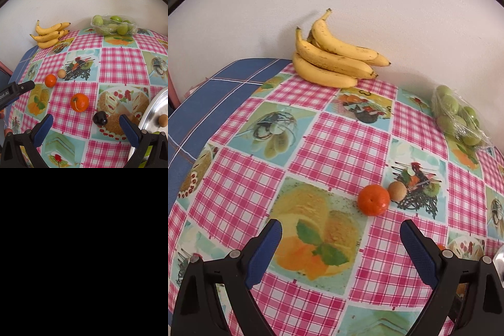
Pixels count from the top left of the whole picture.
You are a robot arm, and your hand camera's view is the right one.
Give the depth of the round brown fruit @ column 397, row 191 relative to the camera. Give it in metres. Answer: 0.184m.
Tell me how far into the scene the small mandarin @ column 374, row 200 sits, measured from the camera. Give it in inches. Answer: 6.5in.
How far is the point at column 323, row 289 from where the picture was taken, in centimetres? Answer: 13.5cm.
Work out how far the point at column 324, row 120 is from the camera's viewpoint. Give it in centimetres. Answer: 25.4cm.
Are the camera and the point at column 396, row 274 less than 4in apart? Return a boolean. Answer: False
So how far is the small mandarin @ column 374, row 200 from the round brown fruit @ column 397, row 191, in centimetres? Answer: 4.0cm.
